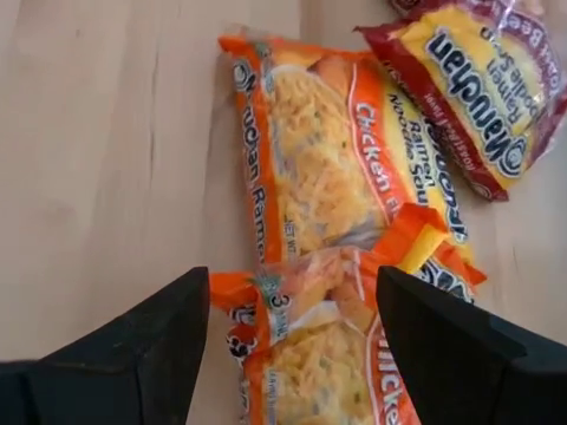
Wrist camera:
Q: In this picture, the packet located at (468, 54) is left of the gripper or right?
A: right
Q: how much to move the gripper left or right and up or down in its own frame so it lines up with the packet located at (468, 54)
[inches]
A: 3.4 in right / 2.5 in up
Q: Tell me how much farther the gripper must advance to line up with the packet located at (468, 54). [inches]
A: 3.9 in
